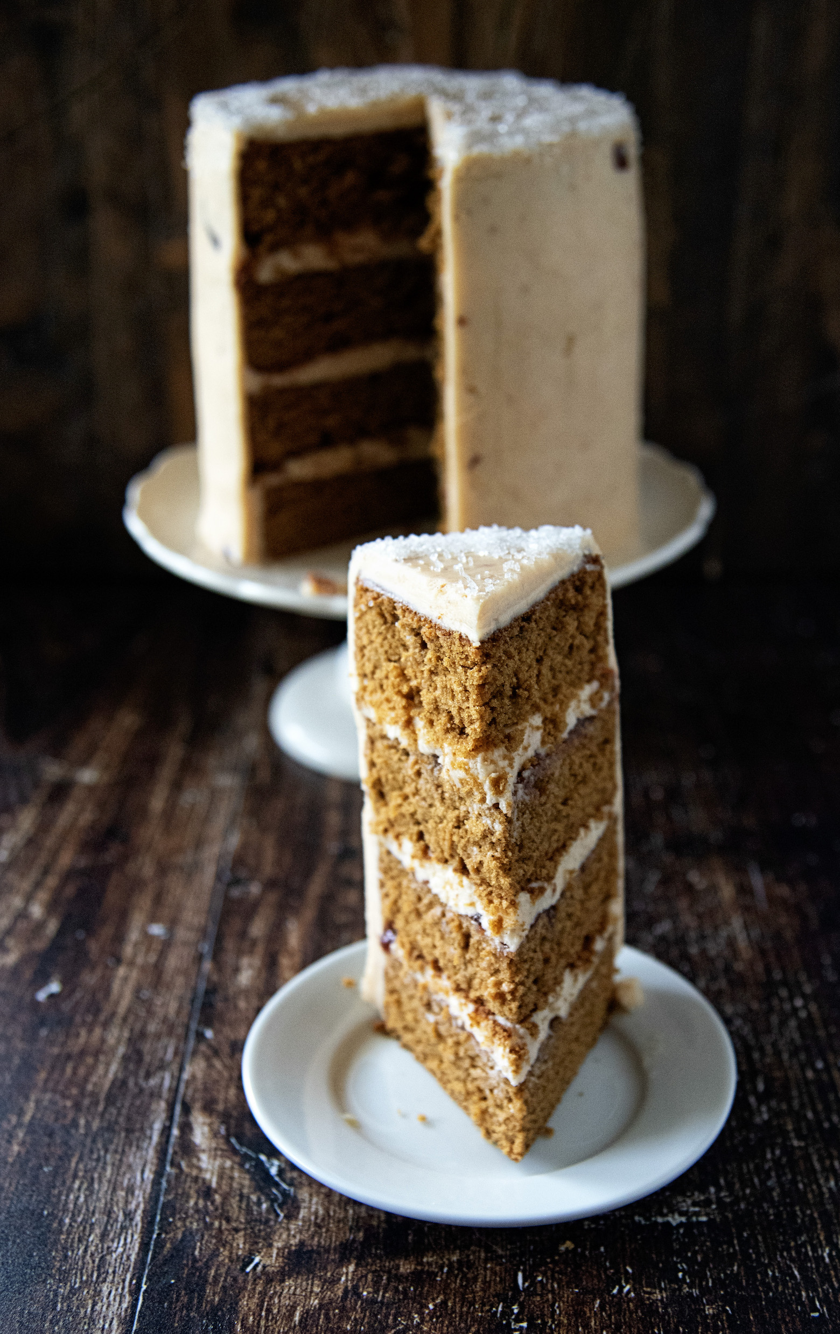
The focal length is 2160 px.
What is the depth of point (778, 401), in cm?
103.9
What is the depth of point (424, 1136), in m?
0.70
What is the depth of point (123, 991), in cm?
78.0
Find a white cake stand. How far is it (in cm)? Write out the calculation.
Position in the image: (291, 584)
Endpoints: (159, 564), (699, 540)
Span in pixels = sqrt((699 - 159)**2 + (564 - 540)**2) = 541 px
Actual span ~ 23.0 cm
Distance = focal length * actual span / span in pixels = 2160 * 23.0 / 541 = 91.8 cm
